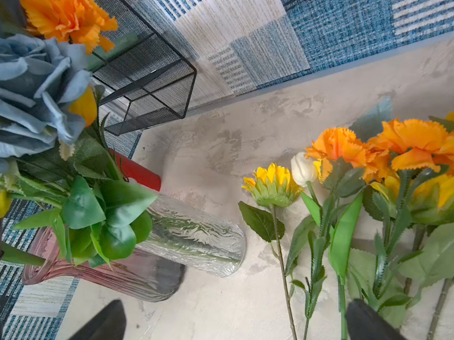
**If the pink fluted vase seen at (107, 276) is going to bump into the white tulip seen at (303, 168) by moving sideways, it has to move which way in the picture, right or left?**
Right.

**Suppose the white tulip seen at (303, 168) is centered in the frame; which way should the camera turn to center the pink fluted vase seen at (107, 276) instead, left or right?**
Left.

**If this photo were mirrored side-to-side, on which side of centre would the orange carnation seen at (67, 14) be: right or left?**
Right.

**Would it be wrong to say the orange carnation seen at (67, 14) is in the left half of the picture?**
No.

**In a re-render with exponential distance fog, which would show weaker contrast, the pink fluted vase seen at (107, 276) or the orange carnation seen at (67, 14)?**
The pink fluted vase.

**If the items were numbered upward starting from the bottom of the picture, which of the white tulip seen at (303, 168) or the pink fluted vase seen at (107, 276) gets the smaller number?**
The pink fluted vase.

